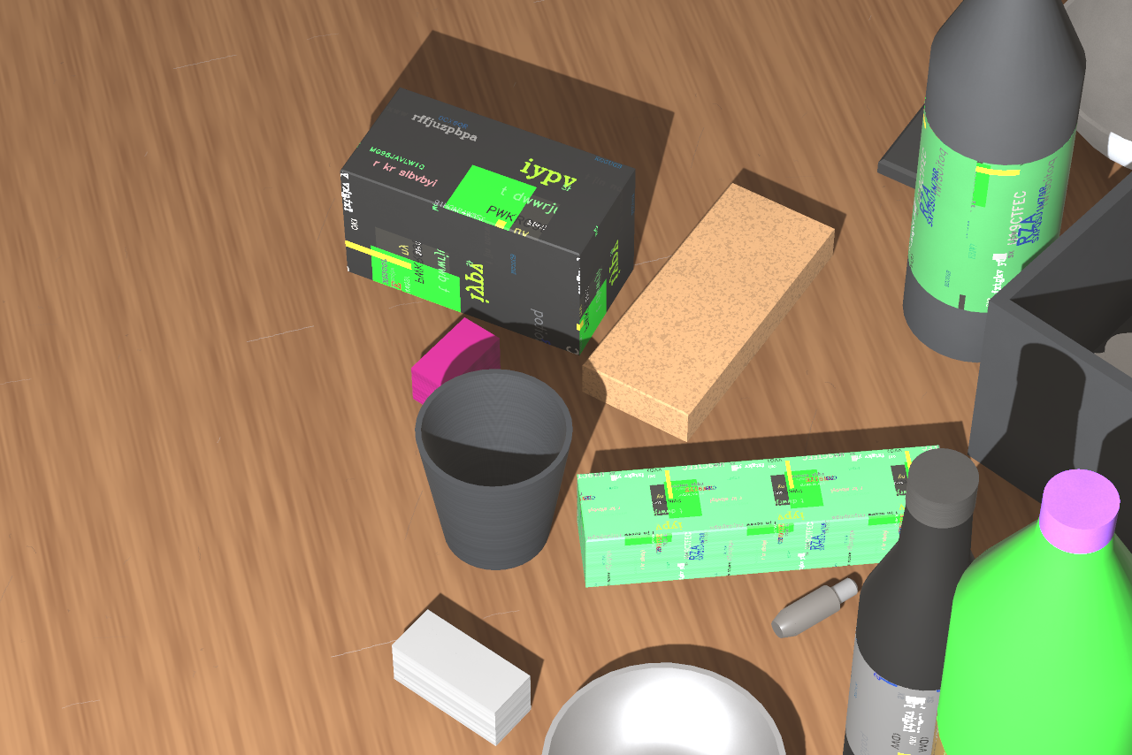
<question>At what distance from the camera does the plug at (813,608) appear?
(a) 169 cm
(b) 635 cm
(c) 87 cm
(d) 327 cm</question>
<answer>a</answer>
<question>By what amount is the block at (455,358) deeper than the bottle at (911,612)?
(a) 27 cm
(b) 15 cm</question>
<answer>a</answer>
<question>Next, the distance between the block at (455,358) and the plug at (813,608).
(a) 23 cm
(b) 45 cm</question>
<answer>a</answer>
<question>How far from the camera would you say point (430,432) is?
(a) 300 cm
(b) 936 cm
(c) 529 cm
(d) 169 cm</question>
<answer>d</answer>
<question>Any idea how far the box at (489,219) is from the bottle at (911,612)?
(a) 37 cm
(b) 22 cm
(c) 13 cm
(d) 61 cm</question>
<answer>a</answer>
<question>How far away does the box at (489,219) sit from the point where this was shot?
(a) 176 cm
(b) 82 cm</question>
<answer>a</answer>
